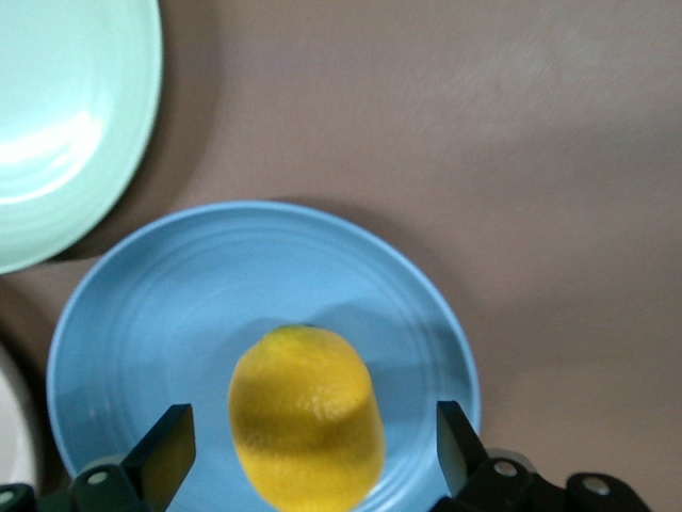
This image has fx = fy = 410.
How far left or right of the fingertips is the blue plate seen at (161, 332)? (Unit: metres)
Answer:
left by 0.075 m
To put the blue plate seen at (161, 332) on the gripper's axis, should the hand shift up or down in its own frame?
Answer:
up
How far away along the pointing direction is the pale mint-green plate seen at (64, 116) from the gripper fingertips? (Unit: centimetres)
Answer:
2.7 cm
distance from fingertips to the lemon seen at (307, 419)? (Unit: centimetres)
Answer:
2.2 cm
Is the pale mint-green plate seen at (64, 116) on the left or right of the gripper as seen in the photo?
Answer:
left
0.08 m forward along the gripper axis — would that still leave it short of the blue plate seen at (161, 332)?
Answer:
no
